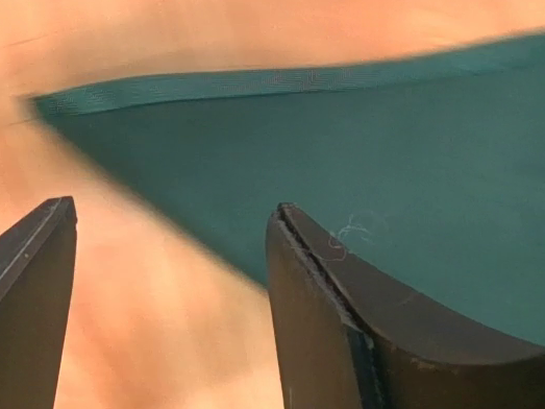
farther from viewpoint the point at [477, 236] vs the point at [303, 274]: The point at [477, 236]
the point at [506, 163] range from camera: 237 mm
distance camera to the point at [434, 258]: 227 mm
the point at [487, 344] distance from lens: 78 mm
